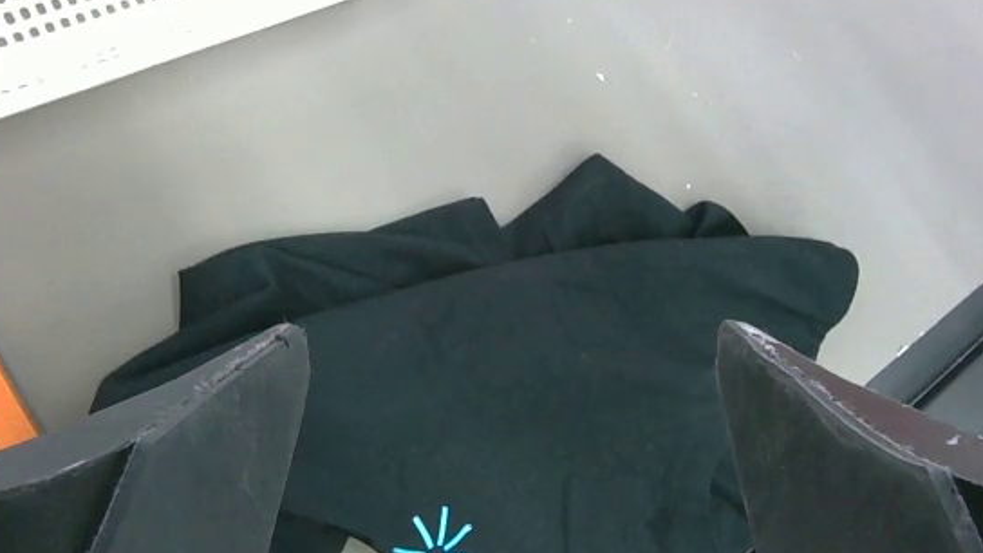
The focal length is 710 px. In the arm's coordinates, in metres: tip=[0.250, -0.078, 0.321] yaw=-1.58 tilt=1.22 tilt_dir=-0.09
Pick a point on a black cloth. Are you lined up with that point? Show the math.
Black cloth: at (514, 385)
Going straight down, the gripper lands at: (414, 436)
Gap right in the image ≈ 0.055 m
Gap up in the image ≈ 0.030 m
Image right, in the arm's axes = (cos(yaw), sin(yaw)) = (cos(-1.58), sin(-1.58)) = (-0.009, -1.000)
Image up, in the arm's axes = (-sin(yaw), cos(yaw)) = (1.000, -0.009)
Move = gap right × image right + gap up × image up = 0.055 × (-0.009, -1.000) + 0.030 × (1.000, -0.009) = (0.030, -0.055) m
Target = tip + move = (0.250, -0.078) + (0.030, -0.055) = (0.280, -0.133) m
Distance to move = √(0.030² + (-0.055)²) = 0.063 m
Lined up (within 0.02 m)? 0.063 ≥ 0.02, so no
